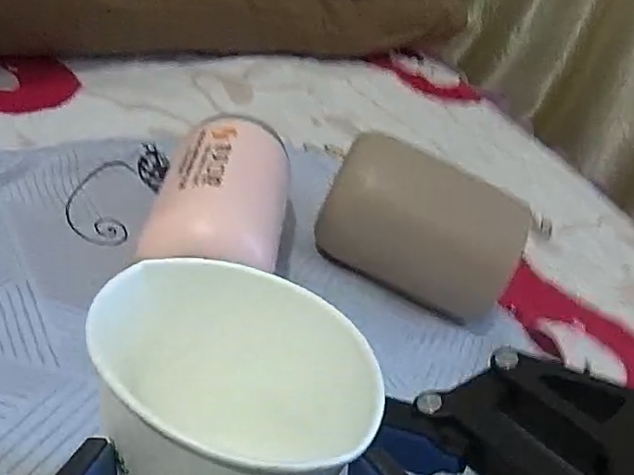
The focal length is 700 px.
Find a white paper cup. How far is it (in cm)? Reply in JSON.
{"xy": [241, 392], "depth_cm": 16.6}
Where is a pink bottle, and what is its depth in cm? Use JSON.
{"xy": [226, 191], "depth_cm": 29.0}
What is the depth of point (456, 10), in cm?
74.2
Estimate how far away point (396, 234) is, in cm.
34.8
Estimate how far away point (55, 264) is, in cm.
31.1
